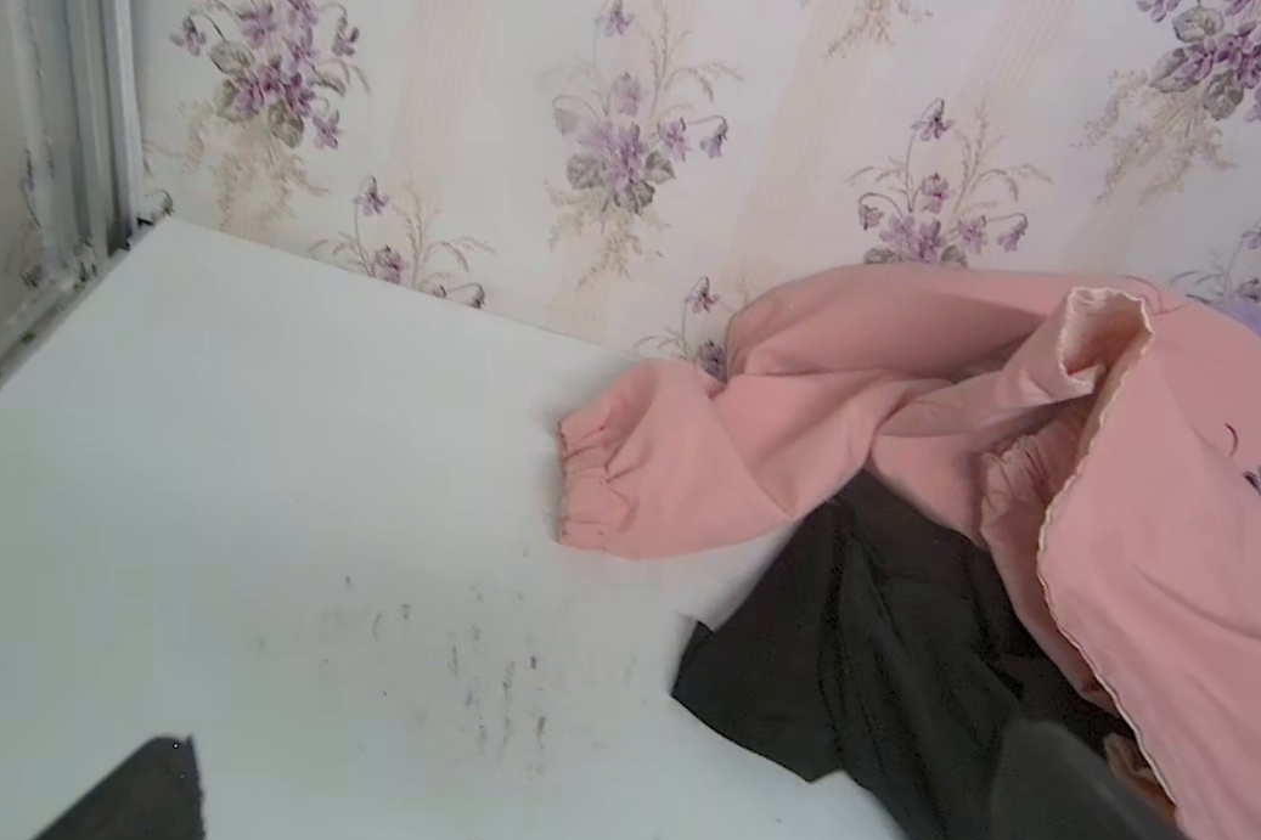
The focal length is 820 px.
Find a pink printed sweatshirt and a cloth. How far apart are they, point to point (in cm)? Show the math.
Pink printed sweatshirt: pixel (1240, 591), depth ≈ 41.8 cm
Cloth: pixel (876, 667), depth ≈ 39.0 cm
Difference across the image ≈ 19.7 cm
Depth difference = 41.8 − 39.0 = 2.8 cm
Total distance = √(difference across the image² + depth difference²) = √(19.7² + 2.8²) = 19.9 cm
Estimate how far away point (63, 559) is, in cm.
35.8
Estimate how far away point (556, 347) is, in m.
0.553
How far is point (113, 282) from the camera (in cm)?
48.7
